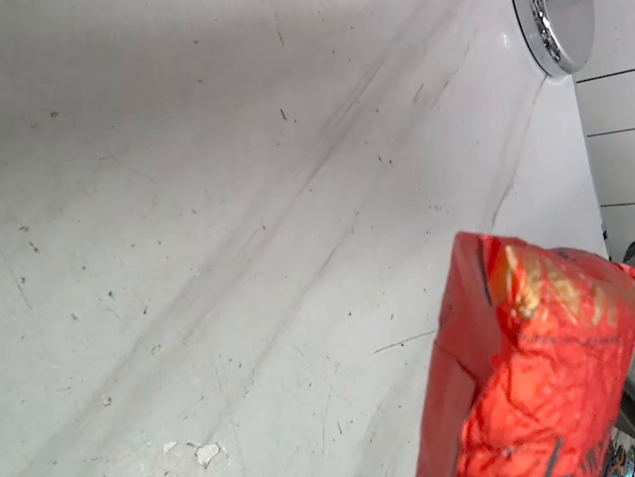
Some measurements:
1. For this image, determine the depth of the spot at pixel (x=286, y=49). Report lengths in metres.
~0.262 metres
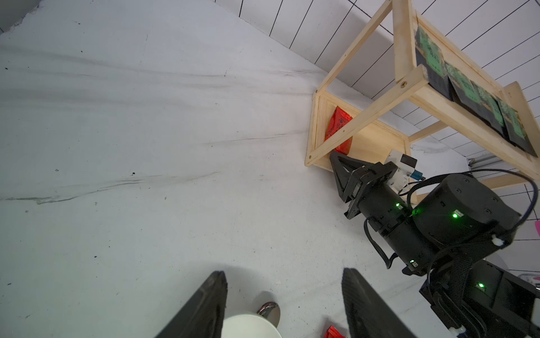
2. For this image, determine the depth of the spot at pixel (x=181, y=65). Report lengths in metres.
~0.329 metres
